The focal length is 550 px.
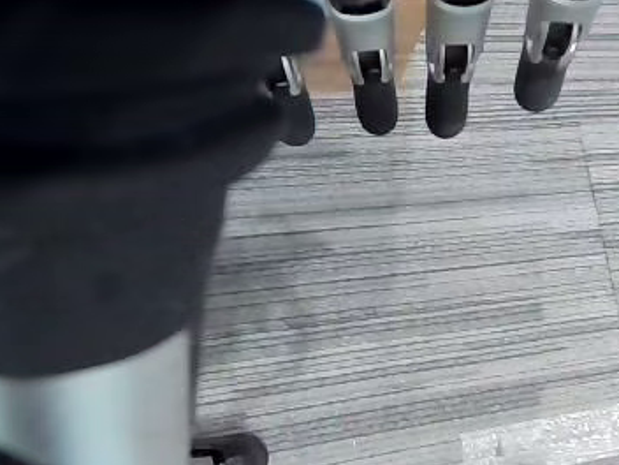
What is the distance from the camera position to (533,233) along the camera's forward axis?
633 mm

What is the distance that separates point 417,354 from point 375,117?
452 mm

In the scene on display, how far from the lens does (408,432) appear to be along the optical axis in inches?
22.57

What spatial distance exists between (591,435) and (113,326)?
1.923ft

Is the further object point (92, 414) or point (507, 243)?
point (507, 243)

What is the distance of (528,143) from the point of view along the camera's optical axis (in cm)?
66.1

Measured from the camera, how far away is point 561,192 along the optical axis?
0.648 m

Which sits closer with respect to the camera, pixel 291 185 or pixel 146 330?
pixel 146 330

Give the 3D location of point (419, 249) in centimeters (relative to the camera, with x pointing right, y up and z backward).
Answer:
(12.5, -1.9, -62.0)

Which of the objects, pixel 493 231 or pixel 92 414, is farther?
pixel 493 231

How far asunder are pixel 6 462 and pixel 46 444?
0.018m

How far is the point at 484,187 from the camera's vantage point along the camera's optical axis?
0.643 meters

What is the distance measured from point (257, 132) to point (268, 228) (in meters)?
0.532

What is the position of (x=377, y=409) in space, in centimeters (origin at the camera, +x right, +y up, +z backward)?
(7.1, -18.4, -57.7)

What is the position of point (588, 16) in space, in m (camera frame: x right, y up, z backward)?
(0.062, 0.048, -0.116)

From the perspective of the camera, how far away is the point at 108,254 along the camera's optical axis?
0.148 metres

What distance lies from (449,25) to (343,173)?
1.611ft

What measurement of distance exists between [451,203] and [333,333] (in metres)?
0.204

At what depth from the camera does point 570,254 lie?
63.0 centimetres

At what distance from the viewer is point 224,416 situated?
1.848 ft

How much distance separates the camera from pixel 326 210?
2.040 ft
